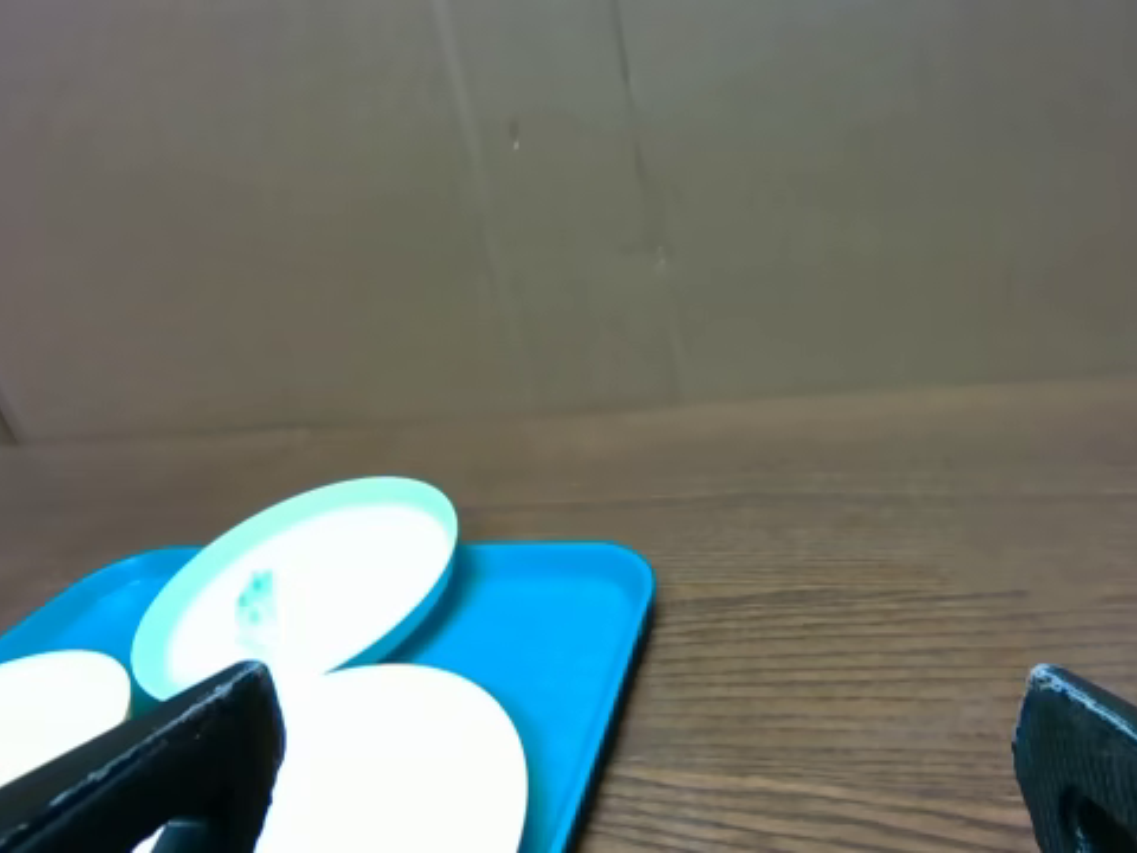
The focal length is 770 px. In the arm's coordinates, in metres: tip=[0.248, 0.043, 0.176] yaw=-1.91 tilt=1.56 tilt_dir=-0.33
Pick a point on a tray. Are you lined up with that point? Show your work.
Tray: pixel (569, 626)
Where the gripper would land if lowered vertically: below the image
Offset right in the image: about -0.076 m
Offset up in the image: about 0.249 m
Image right, in the arm's axes = (cos(yaw), sin(yaw)) = (cos(-1.91), sin(-1.91)) = (-0.333, -0.943)
Image up, in the arm's axes = (-sin(yaw), cos(yaw)) = (0.943, -0.333)
Move = offset right * image right + offset up * image up = -0.076 * (-0.333, -0.943) + 0.249 * (0.943, -0.333) = (0.260, -0.011) m
New position = tip + move = (0.248, 0.043) + (0.260, -0.011) = (0.508, 0.032) m
Length of the move = sqrt(0.260^2 + (-0.011)^2) = 0.260 m
Lined up (within 0.02 m)? 0.260 >= 0.02, so no
